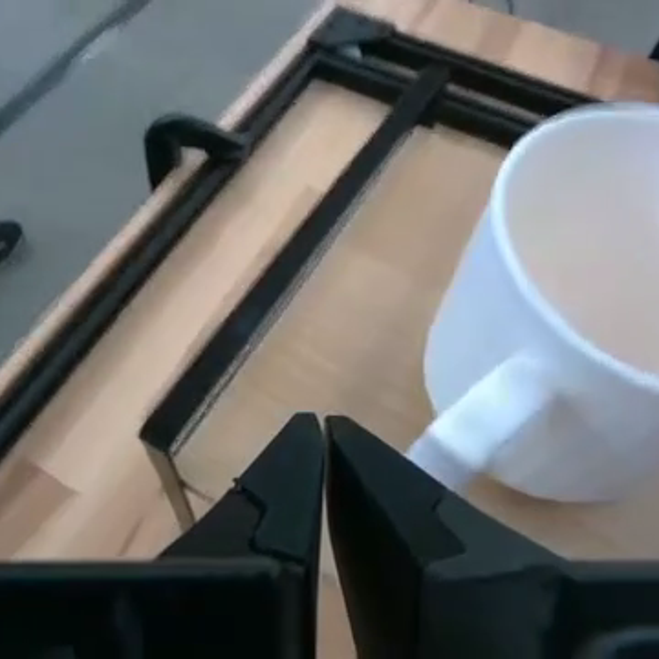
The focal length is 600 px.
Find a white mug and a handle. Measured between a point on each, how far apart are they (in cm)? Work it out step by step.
White mug: at (636, 387), depth ≈ 11.7 cm
Handle: at (476, 427), depth ≈ 12.3 cm
Difference across the image ≈ 3.1 cm
Depth difference = 12.3 − 11.7 = 0.6 cm
Total distance = √(difference across the image² + depth difference²) = √(3.1² + 0.6²) = 3.2 cm
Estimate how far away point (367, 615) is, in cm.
7.6
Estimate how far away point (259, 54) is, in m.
1.86
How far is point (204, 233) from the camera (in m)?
0.43
